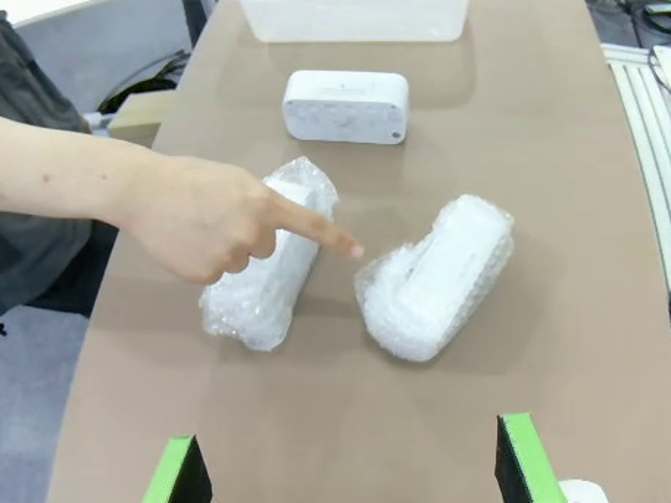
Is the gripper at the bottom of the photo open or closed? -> It is open.
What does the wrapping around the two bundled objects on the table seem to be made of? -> It seems to be clear plastic bubble wrap.
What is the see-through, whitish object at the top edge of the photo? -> It looks like a translucent plastic bin or container.
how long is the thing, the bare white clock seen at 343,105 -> 135 millimetres or so.
